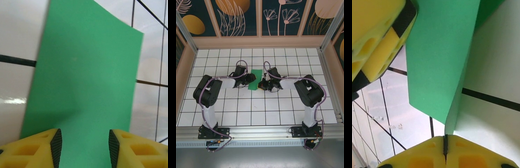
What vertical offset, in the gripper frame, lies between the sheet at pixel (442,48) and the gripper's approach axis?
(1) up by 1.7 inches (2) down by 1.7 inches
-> 1
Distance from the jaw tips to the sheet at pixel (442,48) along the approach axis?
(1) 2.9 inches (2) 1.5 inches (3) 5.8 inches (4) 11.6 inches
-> 2
